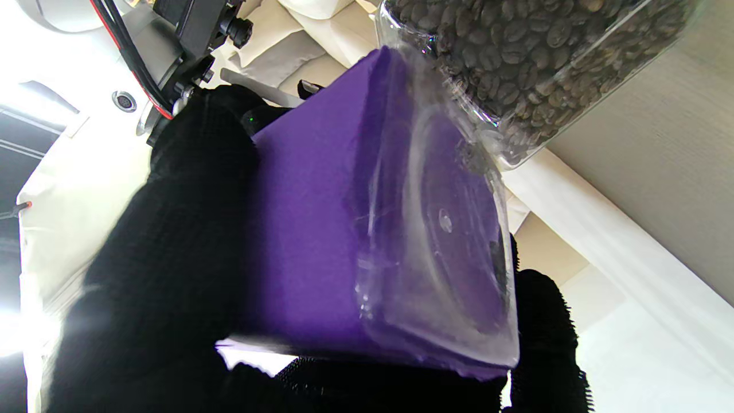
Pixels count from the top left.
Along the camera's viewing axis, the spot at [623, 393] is 317 millimetres out.
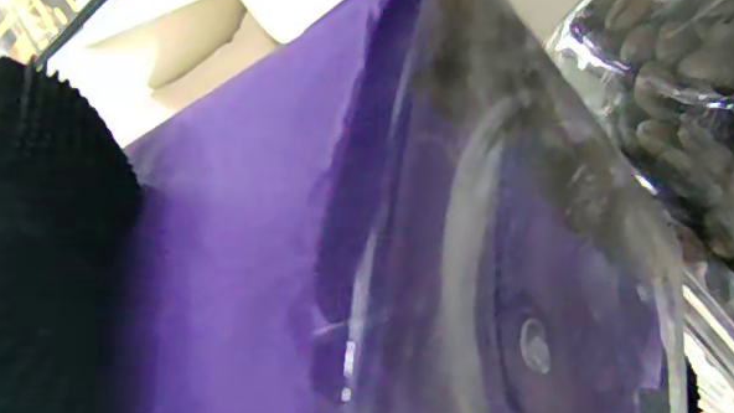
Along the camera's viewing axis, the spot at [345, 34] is 71 millimetres out.
